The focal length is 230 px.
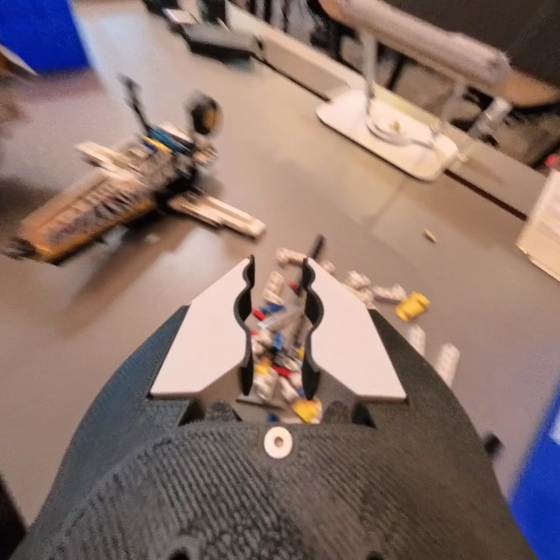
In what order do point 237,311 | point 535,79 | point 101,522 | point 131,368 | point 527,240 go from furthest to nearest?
1. point 527,240
2. point 535,79
3. point 237,311
4. point 131,368
5. point 101,522

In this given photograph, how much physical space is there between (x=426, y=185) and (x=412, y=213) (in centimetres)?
7.9

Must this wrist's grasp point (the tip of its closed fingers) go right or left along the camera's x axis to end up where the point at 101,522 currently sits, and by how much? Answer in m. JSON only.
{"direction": "left", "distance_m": 0.030}

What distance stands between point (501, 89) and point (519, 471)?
14.30 inches

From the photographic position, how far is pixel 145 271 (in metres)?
0.225

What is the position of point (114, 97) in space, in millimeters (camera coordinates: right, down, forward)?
(-250, -275, 354)

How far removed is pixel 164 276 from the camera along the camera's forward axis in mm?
226

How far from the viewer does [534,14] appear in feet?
0.719

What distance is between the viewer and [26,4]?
0.304 m

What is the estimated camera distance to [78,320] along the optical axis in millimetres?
195

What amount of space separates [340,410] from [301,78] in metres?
0.616

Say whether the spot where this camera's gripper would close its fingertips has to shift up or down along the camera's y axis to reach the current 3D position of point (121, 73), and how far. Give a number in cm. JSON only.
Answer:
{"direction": "up", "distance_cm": 32.7}

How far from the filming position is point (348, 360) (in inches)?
2.84

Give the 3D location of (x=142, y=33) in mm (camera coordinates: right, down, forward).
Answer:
(-277, -494, 472)

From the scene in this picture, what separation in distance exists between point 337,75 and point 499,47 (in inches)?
14.42

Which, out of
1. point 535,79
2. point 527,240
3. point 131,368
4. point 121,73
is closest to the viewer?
point 131,368

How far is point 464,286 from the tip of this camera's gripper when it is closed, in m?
0.247

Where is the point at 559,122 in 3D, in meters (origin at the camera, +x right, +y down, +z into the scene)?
(2.908, -1.636, 2.447)

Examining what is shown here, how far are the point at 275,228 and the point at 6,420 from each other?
0.866 ft

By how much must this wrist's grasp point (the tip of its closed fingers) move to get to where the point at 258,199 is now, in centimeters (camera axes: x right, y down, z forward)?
(-2.7, -8.6, 14.2)

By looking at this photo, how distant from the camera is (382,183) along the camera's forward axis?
1.145ft

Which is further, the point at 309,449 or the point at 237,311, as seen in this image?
the point at 237,311

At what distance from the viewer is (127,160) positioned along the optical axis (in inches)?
8.69

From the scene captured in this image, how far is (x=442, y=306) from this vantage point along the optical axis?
255 millimetres

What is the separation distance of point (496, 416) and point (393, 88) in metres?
2.168

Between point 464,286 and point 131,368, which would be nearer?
point 131,368

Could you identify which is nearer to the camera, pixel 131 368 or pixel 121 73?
pixel 131 368
